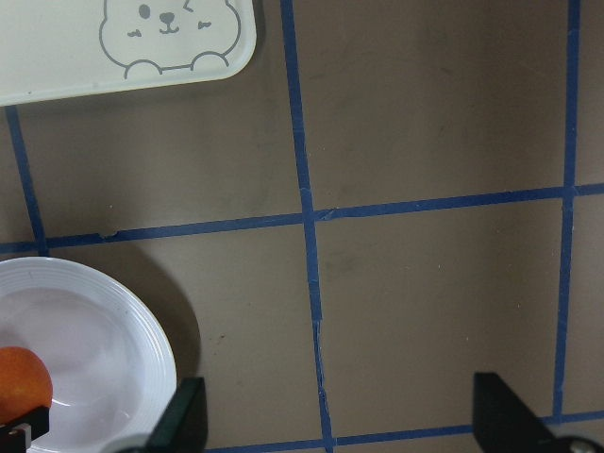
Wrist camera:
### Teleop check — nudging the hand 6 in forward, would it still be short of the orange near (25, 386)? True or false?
true

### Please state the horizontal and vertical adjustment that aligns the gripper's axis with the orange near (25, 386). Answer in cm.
left: 24.7 cm, then down: 10.0 cm

